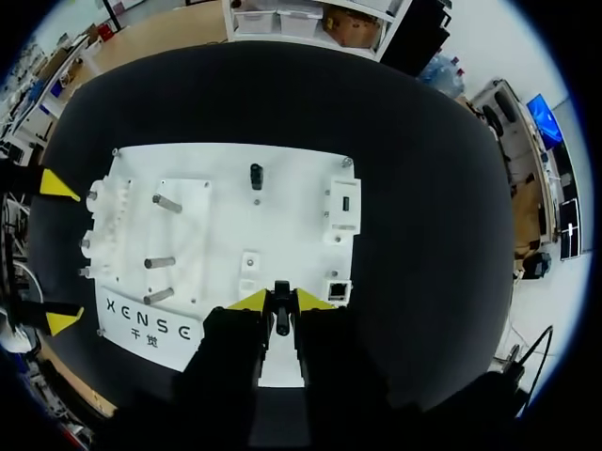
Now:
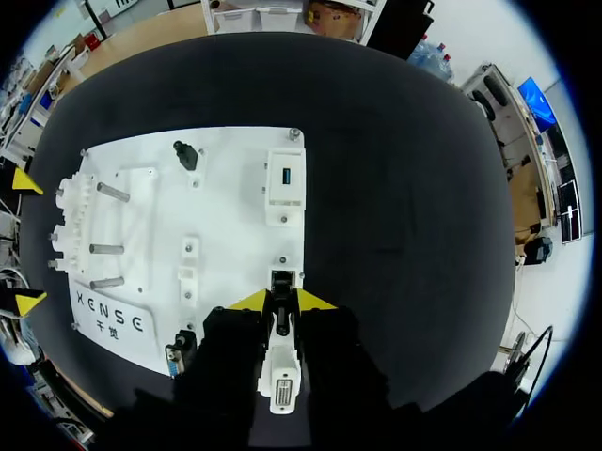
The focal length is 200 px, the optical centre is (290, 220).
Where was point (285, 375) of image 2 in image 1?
hidden
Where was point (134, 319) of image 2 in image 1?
[182, 328]
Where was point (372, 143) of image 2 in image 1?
[405, 173]
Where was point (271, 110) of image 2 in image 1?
[322, 135]
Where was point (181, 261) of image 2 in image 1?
[241, 274]
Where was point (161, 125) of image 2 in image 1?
[210, 135]
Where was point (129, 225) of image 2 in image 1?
[180, 236]
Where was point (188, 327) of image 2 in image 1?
hidden
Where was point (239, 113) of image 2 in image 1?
[293, 134]
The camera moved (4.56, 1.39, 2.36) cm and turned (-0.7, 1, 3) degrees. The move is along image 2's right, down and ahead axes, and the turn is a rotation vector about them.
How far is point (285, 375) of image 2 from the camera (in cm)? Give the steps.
Same point in image 1: hidden, so can't triangulate
Depth ≈ 9.1 cm
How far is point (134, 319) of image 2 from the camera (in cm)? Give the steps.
Same point in image 1: (182, 328)
Lens distortion: too large to triangulate
Depth ≈ 12.9 cm
